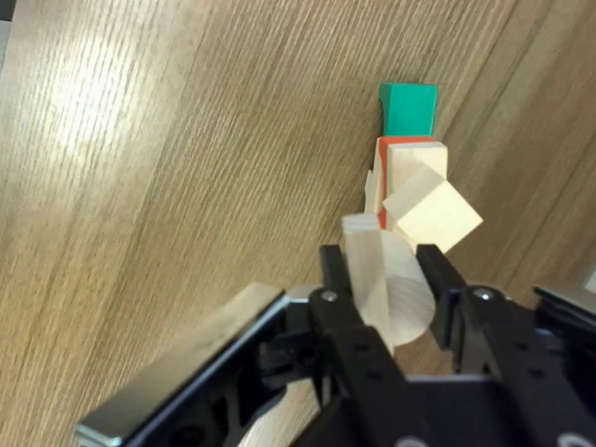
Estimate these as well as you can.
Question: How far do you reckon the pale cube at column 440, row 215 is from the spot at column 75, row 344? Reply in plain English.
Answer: Around 301 millimeters.

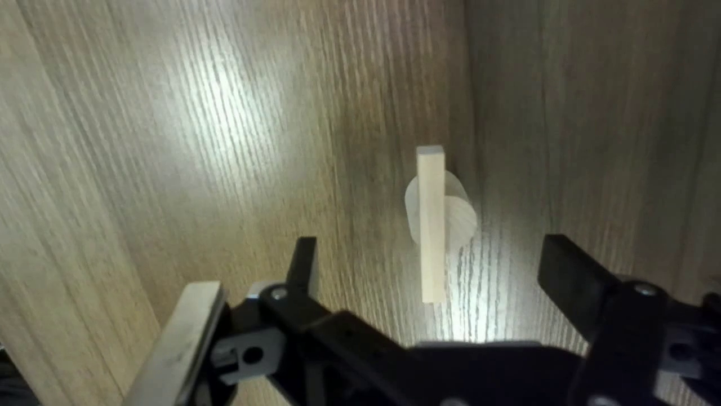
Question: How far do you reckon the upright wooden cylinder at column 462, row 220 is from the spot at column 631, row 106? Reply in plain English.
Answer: Around 94 millimeters.

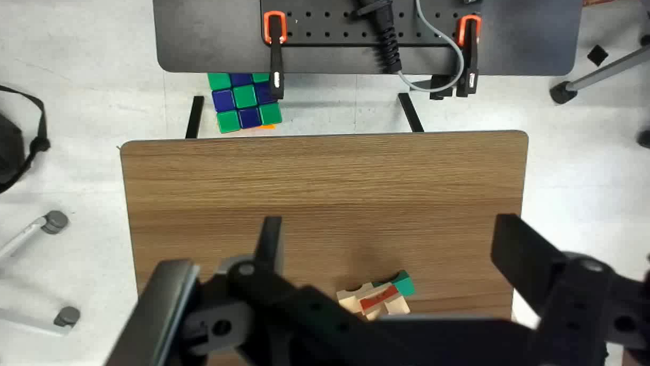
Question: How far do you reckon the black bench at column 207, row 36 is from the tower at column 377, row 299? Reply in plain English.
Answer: Around 472 millimeters.

